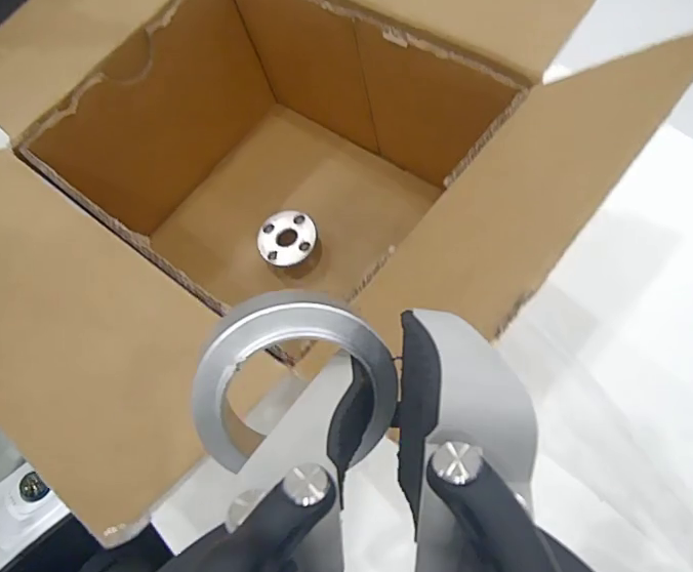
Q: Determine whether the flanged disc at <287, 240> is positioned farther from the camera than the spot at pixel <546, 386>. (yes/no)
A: Yes
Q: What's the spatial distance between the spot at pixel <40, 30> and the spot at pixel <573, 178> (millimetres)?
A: 456 mm
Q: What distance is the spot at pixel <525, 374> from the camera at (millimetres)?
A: 390 mm
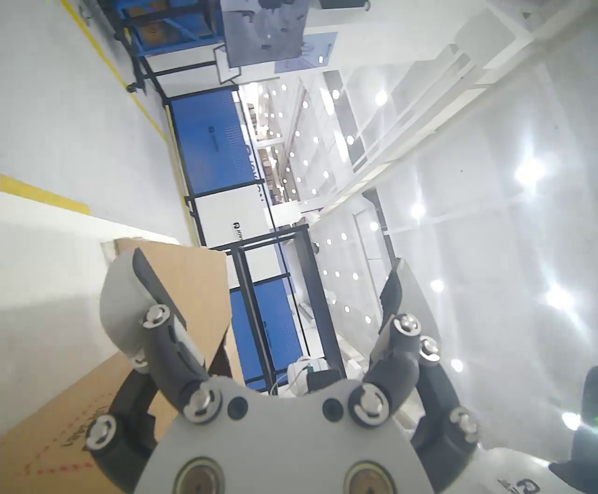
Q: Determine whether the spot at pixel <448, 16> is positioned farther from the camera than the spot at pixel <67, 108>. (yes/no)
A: Yes
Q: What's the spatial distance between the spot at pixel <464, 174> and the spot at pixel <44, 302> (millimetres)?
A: 5526 mm
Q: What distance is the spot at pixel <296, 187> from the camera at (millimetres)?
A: 6004 mm
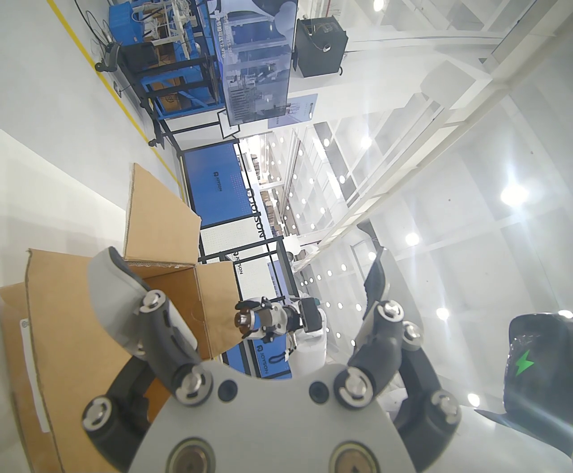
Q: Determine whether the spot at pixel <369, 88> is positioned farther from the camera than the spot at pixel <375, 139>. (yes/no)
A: No
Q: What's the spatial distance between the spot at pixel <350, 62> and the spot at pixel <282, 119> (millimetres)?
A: 1370 mm
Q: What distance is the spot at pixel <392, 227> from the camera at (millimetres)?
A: 5389 mm
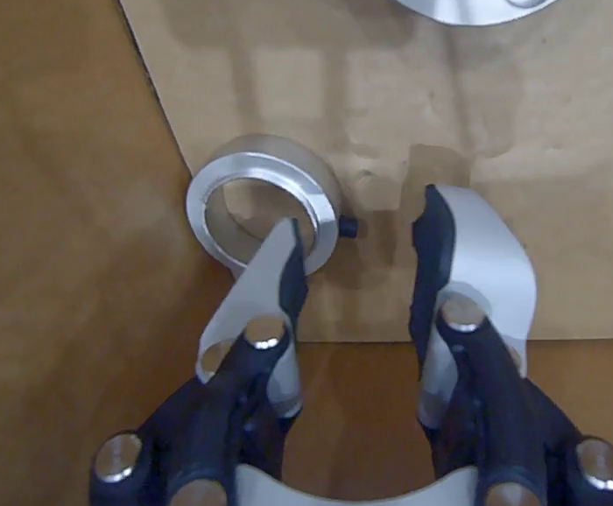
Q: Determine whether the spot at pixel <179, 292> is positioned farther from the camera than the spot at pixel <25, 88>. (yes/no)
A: Yes
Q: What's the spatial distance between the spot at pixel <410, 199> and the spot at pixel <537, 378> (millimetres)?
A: 86 mm
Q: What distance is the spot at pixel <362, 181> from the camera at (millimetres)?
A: 131 mm
